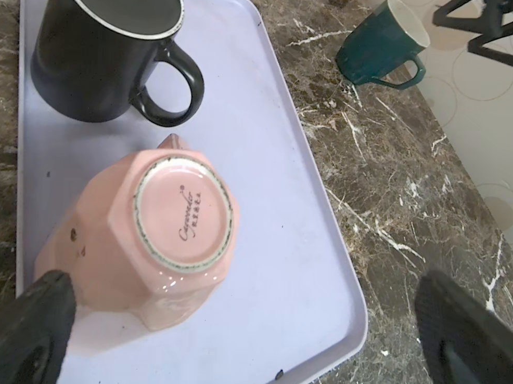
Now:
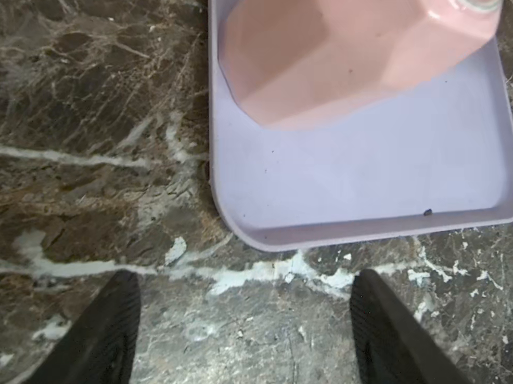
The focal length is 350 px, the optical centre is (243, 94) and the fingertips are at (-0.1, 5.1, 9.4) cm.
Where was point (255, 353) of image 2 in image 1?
out of view
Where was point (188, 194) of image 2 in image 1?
out of view
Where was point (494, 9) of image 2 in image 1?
[220, 256]
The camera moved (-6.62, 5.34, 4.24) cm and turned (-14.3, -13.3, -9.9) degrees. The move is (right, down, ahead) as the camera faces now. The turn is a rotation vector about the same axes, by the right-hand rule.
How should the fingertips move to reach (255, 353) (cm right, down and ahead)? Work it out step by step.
Match in image 1: out of view, so can't triangulate
Depth ≈ 16.8 cm
Right of the camera ≈ 0.6 cm
Down from the camera ≈ 11.7 cm
Offset = (right, down, depth) − fingertips = (0.6, 11.7, 16.8) − (-0.1, 5.1, 9.4) = (0.7, 6.6, 7.4) cm
Between the fingers? no
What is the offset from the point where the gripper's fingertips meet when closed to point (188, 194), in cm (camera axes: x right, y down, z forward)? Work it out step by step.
Match in image 1: out of view, so can't triangulate
Depth ≈ 17.2 cm
Right of the camera ≈ -2.7 cm
Down from the camera ≈ 4.6 cm
Offset = (right, down, depth) − fingertips = (-2.7, 4.6, 17.2) − (-0.1, 5.1, 9.4) = (-2.6, -0.5, 7.8) cm
Between the fingers? no
